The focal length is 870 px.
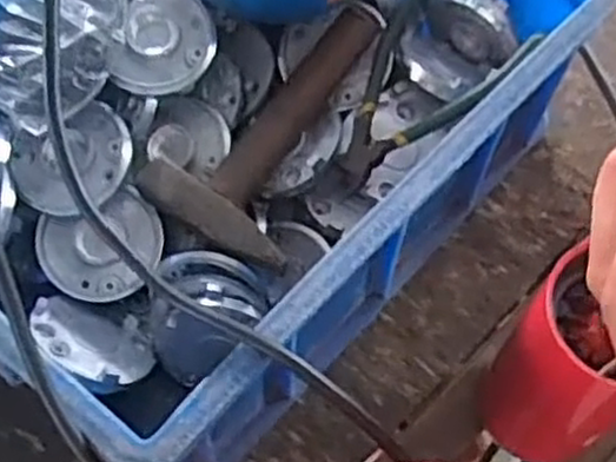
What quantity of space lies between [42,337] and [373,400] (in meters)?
0.209

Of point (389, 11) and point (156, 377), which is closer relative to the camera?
point (156, 377)

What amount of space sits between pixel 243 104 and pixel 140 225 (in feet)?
0.342

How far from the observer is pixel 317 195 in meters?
0.547

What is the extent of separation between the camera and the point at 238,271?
51.6 centimetres

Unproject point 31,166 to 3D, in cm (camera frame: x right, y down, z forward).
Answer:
(-16.9, -3.9, 53.0)

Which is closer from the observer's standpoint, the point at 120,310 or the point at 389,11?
the point at 120,310

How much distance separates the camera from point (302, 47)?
58.6 centimetres

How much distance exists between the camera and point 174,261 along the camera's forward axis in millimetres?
520

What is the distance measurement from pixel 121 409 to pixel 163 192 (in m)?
0.134

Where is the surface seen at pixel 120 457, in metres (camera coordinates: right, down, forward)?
(-0.083, 0.101, 0.380)

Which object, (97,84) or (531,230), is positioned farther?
(531,230)

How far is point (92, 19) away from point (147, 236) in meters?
0.131

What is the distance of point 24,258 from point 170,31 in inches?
6.77

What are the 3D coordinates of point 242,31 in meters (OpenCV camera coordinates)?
(-0.043, -0.130, 0.573)

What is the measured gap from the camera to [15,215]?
1.735ft

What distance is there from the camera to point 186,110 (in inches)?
21.88

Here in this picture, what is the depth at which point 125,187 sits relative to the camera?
1.794 ft

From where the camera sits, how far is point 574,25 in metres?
0.512

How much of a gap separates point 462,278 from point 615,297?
333 mm

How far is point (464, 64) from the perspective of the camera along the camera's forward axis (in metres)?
0.602
